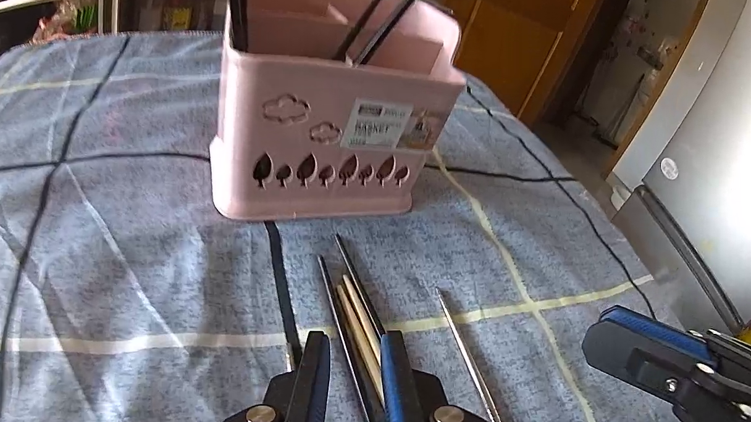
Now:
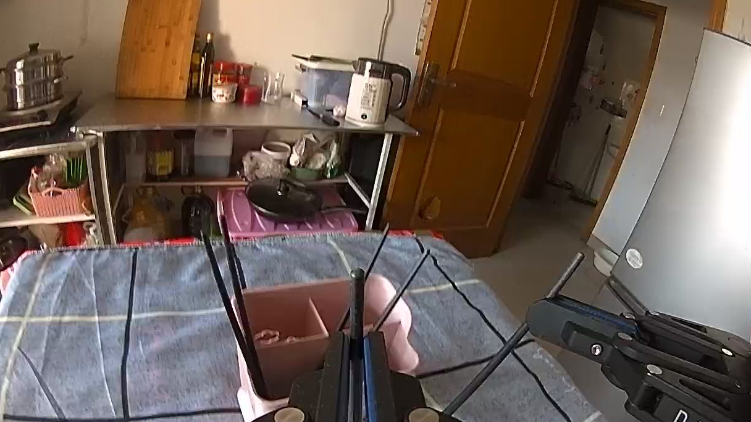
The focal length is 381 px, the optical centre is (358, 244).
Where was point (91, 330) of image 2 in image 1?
[57, 93]
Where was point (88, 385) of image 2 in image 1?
[32, 131]
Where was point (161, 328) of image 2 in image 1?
[138, 86]
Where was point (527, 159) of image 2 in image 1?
[559, 72]
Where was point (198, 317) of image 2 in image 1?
[185, 80]
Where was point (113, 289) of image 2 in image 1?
[96, 62]
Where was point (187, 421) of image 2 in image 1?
[136, 161]
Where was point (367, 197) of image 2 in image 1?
hidden
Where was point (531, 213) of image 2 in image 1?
[553, 139]
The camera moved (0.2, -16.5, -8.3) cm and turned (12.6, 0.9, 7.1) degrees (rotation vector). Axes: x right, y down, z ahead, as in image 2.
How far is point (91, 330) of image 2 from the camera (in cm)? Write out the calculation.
In image 1: (57, 93)
Lens distortion: too large to triangulate
Depth ≈ 38.2 cm
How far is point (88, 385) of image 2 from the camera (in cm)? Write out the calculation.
In image 1: (32, 131)
Lens distortion: too large to triangulate
Depth ≈ 31.8 cm
